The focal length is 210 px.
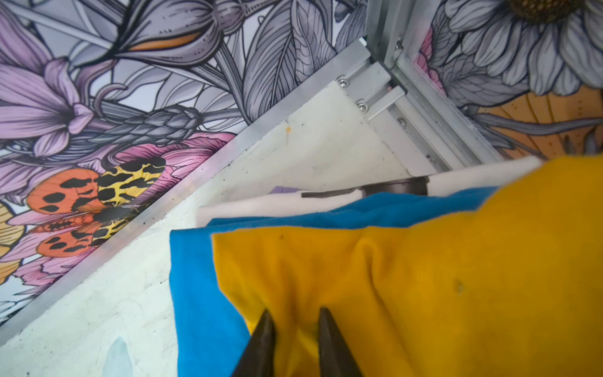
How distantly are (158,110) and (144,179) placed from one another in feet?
0.25

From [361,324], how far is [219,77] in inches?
6.79

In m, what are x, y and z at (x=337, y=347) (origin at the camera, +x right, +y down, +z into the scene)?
(0.014, 0.045, 0.069)

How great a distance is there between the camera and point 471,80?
177 mm

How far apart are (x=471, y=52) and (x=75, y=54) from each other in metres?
0.26

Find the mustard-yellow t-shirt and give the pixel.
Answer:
[424, 277]

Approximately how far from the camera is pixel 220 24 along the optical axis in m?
0.13

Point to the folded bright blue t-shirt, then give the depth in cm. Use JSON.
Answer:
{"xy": [195, 294], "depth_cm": 13.5}

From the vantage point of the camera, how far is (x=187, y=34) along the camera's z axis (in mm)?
124

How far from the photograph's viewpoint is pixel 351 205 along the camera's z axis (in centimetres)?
12.8

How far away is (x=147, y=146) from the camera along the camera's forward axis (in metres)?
0.17

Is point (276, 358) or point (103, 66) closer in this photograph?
point (276, 358)

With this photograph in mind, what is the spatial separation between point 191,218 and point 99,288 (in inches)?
4.69

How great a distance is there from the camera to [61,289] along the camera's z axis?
0.24m

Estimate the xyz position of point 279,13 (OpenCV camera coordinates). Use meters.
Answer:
(-0.011, -0.119, 0.145)

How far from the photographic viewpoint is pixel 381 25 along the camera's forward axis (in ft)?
0.60

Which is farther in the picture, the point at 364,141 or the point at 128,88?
the point at 364,141

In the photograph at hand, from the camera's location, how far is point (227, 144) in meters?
0.22
